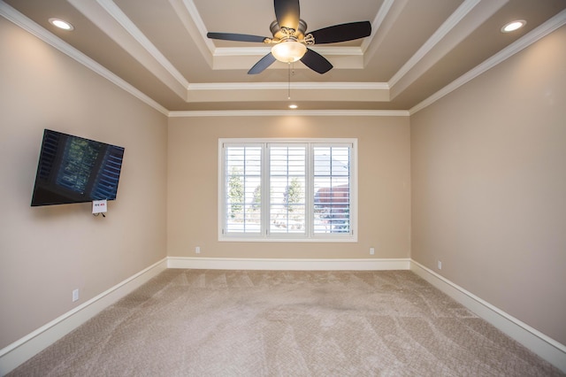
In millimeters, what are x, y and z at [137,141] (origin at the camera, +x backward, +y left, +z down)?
(-3592, 2093, -681)

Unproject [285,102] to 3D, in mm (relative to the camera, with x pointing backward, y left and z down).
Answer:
(-3938, -35, -1360)

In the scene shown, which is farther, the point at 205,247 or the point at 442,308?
the point at 205,247

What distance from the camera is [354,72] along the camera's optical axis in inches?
136

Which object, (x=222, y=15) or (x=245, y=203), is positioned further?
(x=245, y=203)

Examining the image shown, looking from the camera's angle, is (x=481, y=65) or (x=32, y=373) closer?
(x=32, y=373)

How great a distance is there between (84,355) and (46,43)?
2778 millimetres

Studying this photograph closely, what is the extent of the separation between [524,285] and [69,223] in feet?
14.6

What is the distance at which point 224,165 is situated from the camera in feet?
14.6

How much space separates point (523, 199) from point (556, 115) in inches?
29.9

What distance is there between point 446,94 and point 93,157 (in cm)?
434

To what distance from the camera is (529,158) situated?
7.52ft

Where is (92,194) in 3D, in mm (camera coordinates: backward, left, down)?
(-2588, 1975, 60)

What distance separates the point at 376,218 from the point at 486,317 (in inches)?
77.6

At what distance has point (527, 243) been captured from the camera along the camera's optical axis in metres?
2.31

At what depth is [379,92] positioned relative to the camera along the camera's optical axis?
3.89 m

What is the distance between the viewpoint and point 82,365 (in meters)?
2.02

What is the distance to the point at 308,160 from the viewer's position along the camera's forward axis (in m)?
4.41

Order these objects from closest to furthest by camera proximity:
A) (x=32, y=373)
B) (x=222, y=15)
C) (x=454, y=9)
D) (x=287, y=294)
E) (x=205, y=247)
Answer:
(x=32, y=373) → (x=454, y=9) → (x=222, y=15) → (x=287, y=294) → (x=205, y=247)

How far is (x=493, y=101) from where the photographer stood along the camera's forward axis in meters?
2.65

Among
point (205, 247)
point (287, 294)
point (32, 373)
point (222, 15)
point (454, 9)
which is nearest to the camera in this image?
point (32, 373)

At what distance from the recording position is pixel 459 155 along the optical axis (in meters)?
3.19

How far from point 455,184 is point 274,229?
9.12ft
